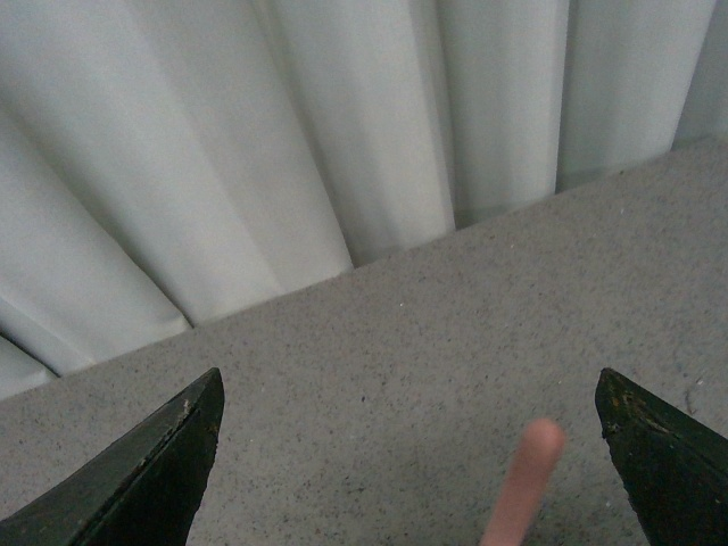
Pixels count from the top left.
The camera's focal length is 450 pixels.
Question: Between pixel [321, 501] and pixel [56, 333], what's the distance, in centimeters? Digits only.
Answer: 27.5

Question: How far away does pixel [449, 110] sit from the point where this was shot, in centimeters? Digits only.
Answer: 41.6

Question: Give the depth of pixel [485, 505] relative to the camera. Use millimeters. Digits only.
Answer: 272

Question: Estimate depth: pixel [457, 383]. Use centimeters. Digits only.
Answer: 32.9

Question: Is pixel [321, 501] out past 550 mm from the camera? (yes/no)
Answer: no

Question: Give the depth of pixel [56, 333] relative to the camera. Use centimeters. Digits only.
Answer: 38.9

